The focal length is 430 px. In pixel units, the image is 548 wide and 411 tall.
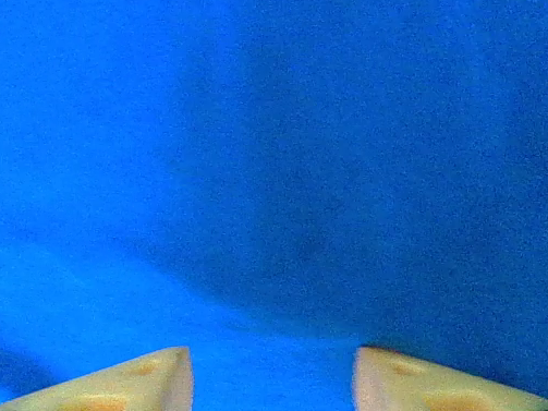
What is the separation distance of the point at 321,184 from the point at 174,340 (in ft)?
0.19

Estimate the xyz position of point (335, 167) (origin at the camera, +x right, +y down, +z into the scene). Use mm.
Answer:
(11, -7, 80)

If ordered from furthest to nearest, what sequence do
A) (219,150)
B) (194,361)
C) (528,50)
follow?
1. (194,361)
2. (219,150)
3. (528,50)

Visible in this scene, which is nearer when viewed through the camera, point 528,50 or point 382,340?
point 528,50

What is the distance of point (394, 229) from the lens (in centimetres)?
8.0

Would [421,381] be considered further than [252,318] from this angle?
No

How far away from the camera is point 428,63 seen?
68 mm

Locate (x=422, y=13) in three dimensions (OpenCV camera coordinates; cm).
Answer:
(2.3, -3.0, 6.6)

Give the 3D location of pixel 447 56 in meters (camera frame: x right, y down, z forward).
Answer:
(0.027, -0.023, 0.067)

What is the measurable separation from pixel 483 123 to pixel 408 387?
0.148 feet

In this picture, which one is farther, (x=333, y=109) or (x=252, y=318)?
(x=252, y=318)

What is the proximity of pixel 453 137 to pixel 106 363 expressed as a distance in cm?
10.8

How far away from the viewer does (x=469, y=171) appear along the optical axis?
71mm

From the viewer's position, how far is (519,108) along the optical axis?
0.07m

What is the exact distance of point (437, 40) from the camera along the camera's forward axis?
0.07m

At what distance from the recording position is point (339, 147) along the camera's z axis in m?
0.08

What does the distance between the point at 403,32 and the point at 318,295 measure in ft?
0.17

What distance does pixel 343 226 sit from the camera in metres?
0.08

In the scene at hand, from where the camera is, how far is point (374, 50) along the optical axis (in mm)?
70

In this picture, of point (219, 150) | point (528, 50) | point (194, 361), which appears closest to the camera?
point (528, 50)

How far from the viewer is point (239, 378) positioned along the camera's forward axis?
0.348 ft

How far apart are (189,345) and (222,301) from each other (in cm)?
1.9

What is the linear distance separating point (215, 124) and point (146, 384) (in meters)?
0.05
